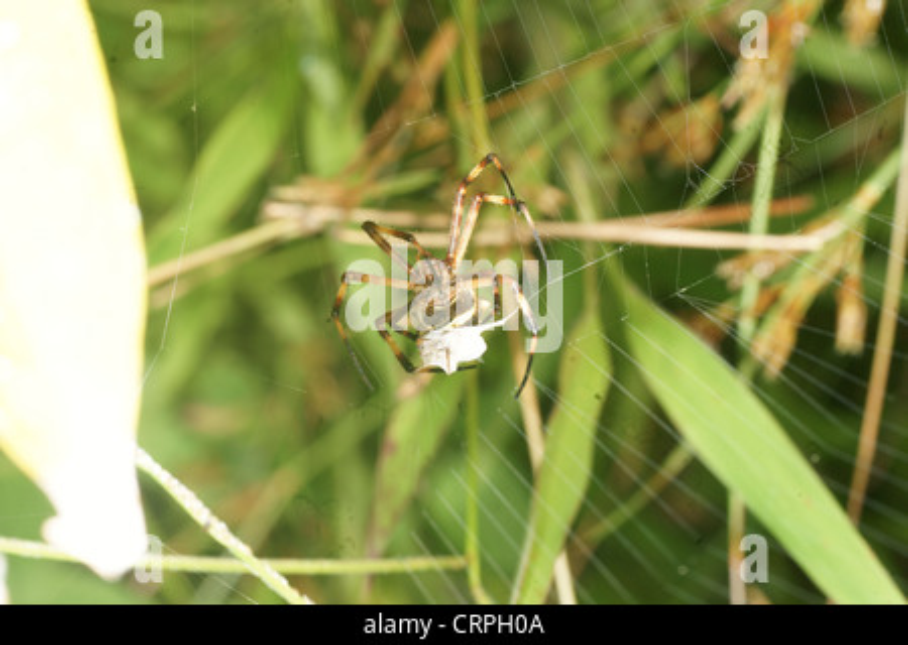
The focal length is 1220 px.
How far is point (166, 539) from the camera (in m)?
0.254
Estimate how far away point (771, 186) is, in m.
0.224
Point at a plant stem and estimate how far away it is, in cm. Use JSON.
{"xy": [749, 313], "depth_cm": 23.1}
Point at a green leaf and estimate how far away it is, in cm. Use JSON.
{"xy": [565, 456], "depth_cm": 23.2}
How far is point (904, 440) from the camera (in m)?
0.242
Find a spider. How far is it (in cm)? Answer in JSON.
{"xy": [444, 291], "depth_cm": 21.9}
